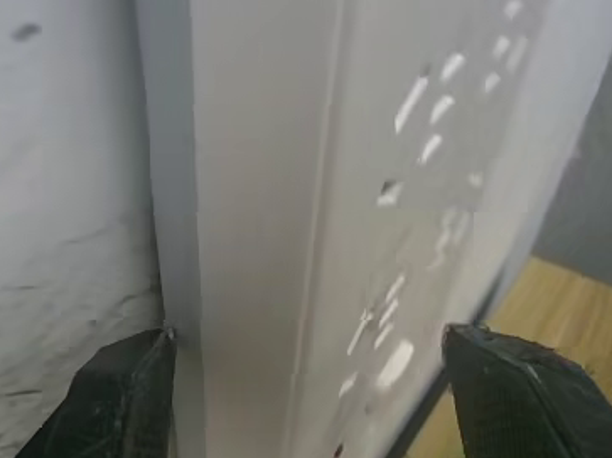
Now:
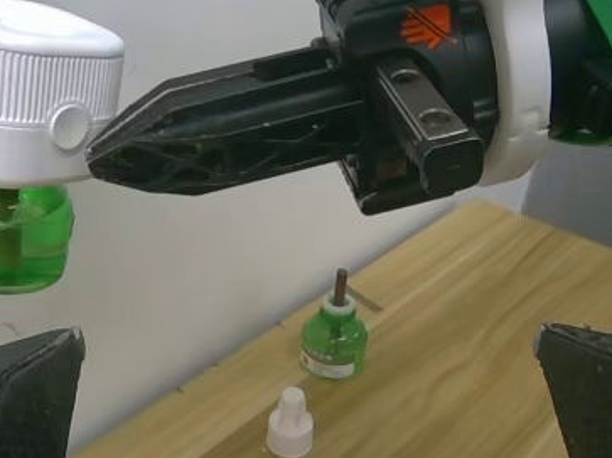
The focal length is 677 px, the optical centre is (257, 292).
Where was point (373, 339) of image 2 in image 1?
hidden
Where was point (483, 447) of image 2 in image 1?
out of view
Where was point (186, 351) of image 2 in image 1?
out of view
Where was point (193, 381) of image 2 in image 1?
out of view
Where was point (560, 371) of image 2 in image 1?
on the gripper
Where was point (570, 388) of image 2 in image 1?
on the gripper
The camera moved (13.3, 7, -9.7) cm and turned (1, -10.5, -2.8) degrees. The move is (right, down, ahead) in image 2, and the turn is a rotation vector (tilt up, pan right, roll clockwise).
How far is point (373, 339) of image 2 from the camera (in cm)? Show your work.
In image 1: hidden, so can't triangulate
Depth ≈ 52.9 cm
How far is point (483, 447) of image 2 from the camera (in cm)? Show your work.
In image 1: out of view, so can't triangulate
Depth ≈ 43.2 cm
